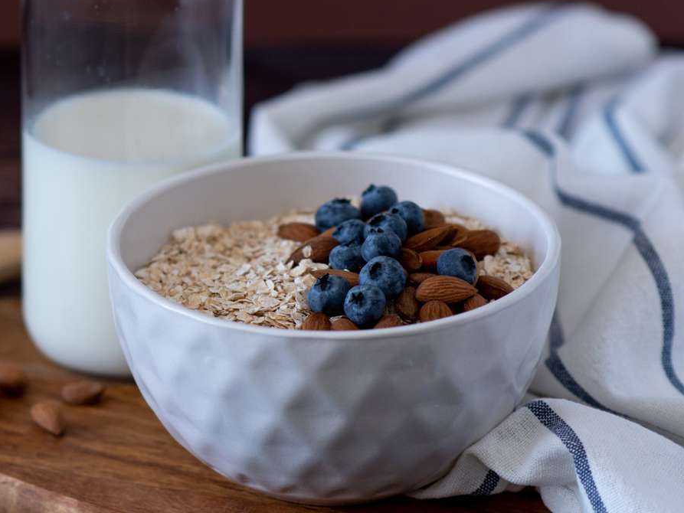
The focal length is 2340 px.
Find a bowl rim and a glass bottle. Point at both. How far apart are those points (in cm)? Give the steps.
Bowl rim: pixel (407, 329), depth ≈ 70.8 cm
Glass bottle: pixel (119, 57), depth ≈ 85.9 cm
Difference across the image ≈ 11.7 cm
Depth difference = 85.9 - 70.8 = 15.1 cm
Straight-line distance = √(difference across the image² + depth difference²) = √(11.7² + 15.1²) = 19.1 cm
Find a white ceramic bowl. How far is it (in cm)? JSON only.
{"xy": [329, 374], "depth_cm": 71.2}
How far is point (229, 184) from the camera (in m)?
0.826
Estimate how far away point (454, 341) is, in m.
0.714
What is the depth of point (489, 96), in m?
1.076
